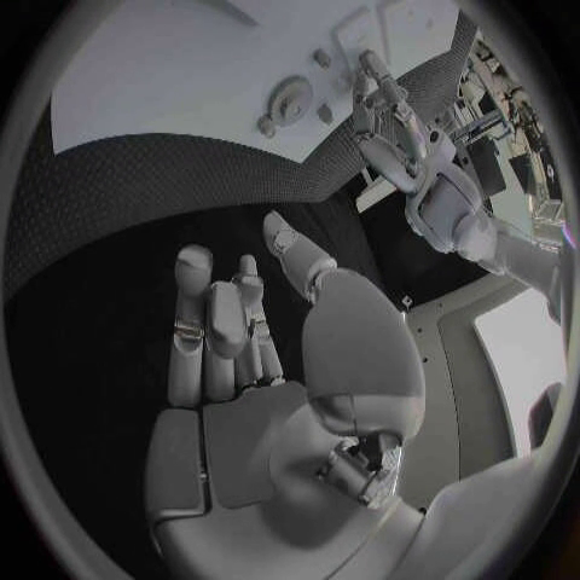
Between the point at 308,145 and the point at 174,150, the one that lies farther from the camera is the point at 308,145.
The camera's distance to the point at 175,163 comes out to 5.9 inches.
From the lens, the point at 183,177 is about 7.0 inches away.
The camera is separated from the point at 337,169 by 18.7 inches.
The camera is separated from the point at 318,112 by 7.6 inches.
